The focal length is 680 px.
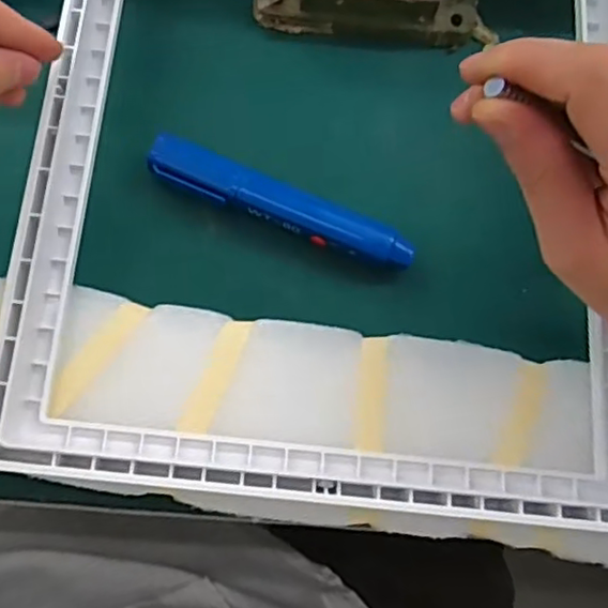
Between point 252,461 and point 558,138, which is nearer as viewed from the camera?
point 558,138

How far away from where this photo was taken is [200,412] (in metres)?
0.299

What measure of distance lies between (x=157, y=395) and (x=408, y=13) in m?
0.241

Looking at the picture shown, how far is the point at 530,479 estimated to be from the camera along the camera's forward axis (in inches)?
11.95

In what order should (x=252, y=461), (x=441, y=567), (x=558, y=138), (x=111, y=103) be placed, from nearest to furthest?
1. (x=558, y=138)
2. (x=252, y=461)
3. (x=111, y=103)
4. (x=441, y=567)

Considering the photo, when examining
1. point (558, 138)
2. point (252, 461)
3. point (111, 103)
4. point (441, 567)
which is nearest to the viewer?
point (558, 138)

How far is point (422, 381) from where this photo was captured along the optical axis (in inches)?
12.27

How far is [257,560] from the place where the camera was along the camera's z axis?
1.732 feet

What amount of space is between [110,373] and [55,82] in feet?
0.433

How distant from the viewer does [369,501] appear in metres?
0.275

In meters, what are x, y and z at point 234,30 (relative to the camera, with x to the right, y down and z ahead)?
(-0.040, -0.157, 0.372)

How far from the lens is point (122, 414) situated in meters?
0.296

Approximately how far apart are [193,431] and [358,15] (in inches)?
9.25

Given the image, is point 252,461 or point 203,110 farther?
point 203,110

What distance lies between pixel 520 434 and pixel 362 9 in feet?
0.751

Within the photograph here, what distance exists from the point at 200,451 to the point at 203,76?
205 mm

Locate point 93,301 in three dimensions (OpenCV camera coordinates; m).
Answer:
(-0.096, -0.002, 0.305)

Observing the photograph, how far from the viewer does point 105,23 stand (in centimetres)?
31.6

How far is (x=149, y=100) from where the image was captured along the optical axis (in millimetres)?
366

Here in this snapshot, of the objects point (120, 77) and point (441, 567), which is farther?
point (441, 567)

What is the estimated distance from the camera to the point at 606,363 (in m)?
0.317

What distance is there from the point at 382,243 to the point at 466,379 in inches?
3.00

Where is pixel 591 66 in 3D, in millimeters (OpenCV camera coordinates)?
(81, -68, 192)
